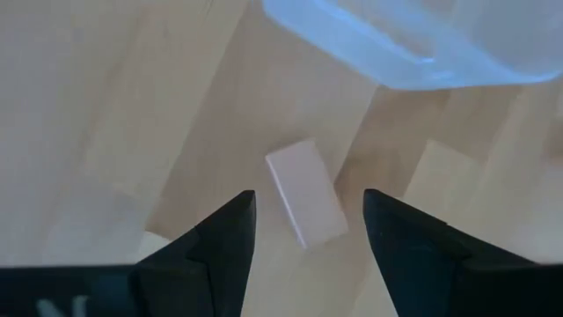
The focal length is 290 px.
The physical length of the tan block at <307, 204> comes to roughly 3 in.
